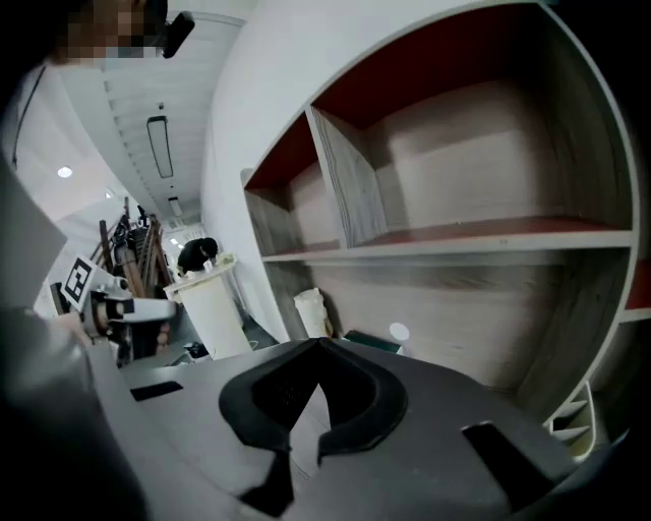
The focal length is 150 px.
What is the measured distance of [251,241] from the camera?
0.860m

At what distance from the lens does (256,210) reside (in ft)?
1.368

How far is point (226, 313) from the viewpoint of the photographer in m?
0.940

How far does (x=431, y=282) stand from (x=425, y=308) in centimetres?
6.0

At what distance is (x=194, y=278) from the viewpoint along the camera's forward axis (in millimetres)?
773

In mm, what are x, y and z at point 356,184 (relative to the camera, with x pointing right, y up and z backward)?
(47, 113, -214)

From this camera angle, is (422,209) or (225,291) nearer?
(422,209)

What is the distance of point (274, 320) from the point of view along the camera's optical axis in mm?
1027

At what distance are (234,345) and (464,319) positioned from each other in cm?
131.2

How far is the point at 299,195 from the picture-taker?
17.07 inches

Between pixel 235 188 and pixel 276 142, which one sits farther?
pixel 235 188

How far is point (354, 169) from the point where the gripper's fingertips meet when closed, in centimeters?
22.6

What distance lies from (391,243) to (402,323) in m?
0.242

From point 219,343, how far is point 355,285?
1116 mm

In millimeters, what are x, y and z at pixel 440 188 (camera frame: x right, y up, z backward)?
(179, 111, -192)

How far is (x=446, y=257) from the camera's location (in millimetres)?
213

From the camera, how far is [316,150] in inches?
6.87

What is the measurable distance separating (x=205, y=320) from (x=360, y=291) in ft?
3.452

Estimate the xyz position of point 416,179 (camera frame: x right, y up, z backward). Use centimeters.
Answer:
(15.0, 13.2, -21.4)

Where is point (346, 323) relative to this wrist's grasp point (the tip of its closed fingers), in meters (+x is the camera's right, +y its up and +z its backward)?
(0.072, -0.142, -0.347)

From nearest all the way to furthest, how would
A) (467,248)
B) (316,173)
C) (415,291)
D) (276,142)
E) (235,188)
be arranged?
(467,248), (276,142), (415,291), (316,173), (235,188)

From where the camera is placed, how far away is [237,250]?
4.029 feet

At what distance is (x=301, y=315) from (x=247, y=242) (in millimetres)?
696

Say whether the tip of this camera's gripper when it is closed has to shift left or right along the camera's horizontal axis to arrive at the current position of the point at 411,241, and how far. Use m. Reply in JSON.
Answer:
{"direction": "right", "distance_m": 0.094}

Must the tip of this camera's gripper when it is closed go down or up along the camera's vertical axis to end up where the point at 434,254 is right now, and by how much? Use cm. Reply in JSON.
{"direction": "up", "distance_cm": 6.2}

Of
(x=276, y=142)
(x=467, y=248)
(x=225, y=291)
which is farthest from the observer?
(x=225, y=291)
